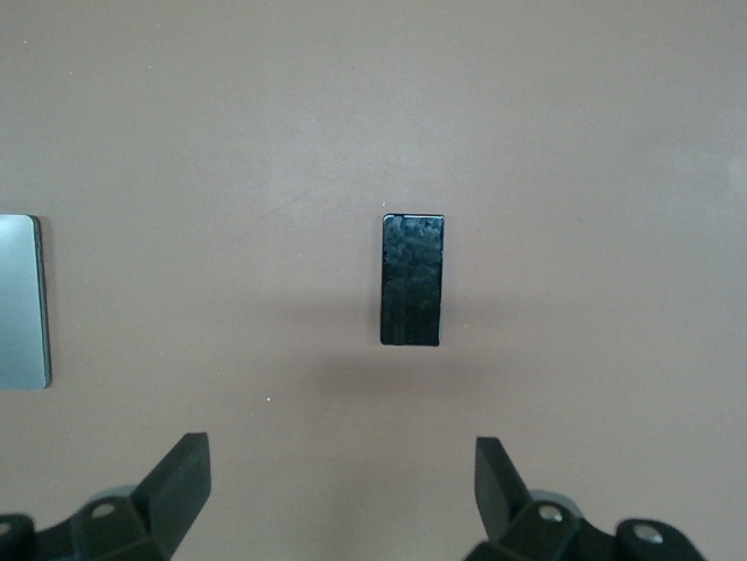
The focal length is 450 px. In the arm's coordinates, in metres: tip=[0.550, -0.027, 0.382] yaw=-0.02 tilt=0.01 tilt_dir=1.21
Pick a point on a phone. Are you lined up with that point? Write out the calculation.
Phone: at (413, 236)
Where the gripper would land: (363, 299)
Offset right in the picture ≈ 0.060 m
Offset up in the picture ≈ 0.074 m
Picture right, in the arm's axes = (cos(yaw), sin(yaw)) = (cos(-0.02), sin(-0.02)) = (1.000, -0.020)
Picture up, in the arm's axes = (-sin(yaw), cos(yaw)) = (0.020, 1.000)
Move = offset right · picture right + offset up · picture up = 0.060 · (1.000, -0.020) + 0.074 · (0.020, 1.000) = (0.061, 0.073) m
New position = tip + move = (0.550, -0.027) + (0.061, 0.073) = (0.611, 0.046) m
Distance to move = √(0.061² + 0.073²) = 0.095 m
Lined up (within 0.02 m)? 0.095 ≥ 0.02, so no
